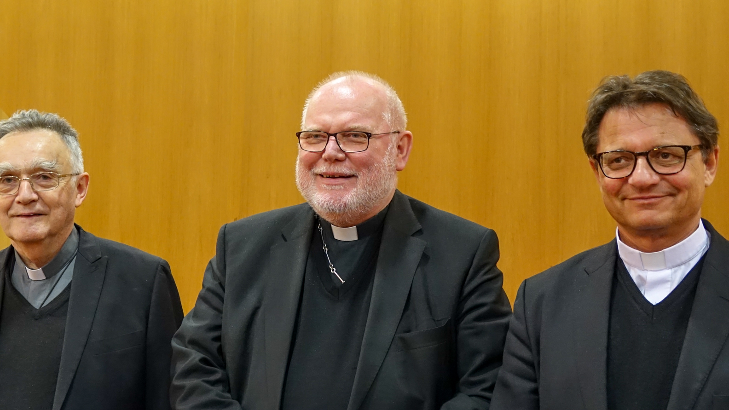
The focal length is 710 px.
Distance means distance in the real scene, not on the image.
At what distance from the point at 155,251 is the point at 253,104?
971mm

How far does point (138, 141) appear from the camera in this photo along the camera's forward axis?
390 cm

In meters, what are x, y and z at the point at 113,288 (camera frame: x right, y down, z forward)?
(-0.91, 0.30, 2.57)

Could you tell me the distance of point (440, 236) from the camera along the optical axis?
243cm

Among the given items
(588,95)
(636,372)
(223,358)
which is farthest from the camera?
(588,95)

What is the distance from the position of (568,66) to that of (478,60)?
18.6 inches

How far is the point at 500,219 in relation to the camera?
12.6 ft

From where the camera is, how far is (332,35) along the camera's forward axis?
3901 millimetres

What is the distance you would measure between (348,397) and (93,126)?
8.04 ft

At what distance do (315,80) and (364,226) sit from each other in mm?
1581

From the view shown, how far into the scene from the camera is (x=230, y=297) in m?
2.40

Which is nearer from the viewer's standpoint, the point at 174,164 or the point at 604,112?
the point at 604,112

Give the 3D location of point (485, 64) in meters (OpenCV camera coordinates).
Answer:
(0.65, -0.75, 3.85)

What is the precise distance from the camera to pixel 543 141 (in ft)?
12.5

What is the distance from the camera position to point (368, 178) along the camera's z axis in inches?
95.5

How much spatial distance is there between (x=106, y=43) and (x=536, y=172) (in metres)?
2.45

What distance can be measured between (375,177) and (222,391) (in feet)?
2.82

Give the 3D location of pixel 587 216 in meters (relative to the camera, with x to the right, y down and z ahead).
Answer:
(1.18, 0.06, 3.82)

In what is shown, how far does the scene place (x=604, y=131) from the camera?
2050mm

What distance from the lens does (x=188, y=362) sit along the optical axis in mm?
2302

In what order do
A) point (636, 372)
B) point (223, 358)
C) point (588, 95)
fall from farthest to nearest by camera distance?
point (588, 95), point (223, 358), point (636, 372)

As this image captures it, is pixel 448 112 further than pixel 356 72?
Yes
